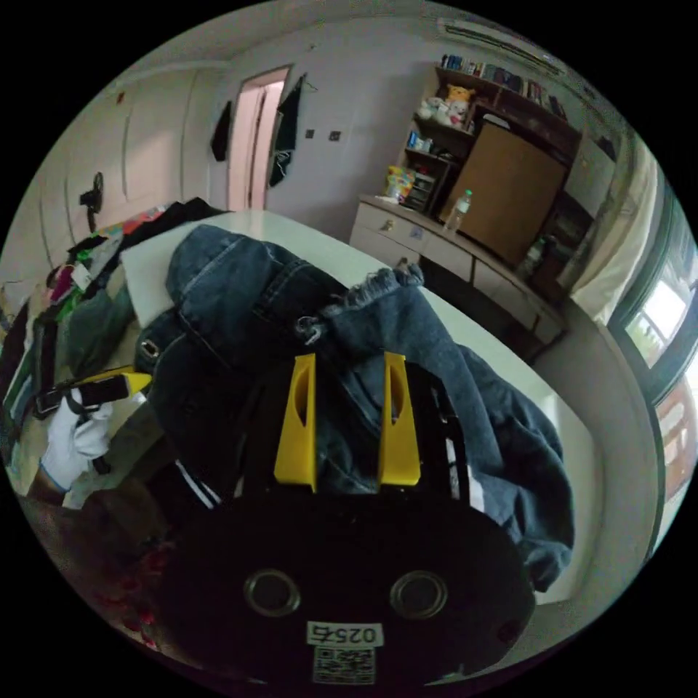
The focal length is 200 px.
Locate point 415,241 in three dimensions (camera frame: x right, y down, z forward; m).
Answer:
(0.337, -0.605, 0.927)

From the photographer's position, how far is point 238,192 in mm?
2040

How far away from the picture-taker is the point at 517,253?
0.781 metres

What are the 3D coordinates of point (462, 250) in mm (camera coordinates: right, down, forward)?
(542, -521, 826)

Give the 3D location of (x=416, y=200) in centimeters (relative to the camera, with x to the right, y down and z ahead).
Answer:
(42.4, -101.4, 104.6)

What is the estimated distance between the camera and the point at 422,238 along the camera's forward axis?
90.2 centimetres

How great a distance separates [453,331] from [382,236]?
0.902 meters

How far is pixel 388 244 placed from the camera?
1017 mm

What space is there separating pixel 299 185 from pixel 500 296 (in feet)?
6.509

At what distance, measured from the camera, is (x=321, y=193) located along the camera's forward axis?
1497 mm

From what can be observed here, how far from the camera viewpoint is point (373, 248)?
107.8cm

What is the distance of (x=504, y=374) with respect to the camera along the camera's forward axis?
1.042ft

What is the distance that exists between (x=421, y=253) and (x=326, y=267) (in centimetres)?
80.3

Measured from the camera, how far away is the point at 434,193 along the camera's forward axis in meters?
0.966

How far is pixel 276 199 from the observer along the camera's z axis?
174.4 cm

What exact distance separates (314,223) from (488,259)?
1.618 m

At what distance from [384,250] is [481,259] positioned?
0.521 metres

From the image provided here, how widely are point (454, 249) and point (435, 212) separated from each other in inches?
15.61
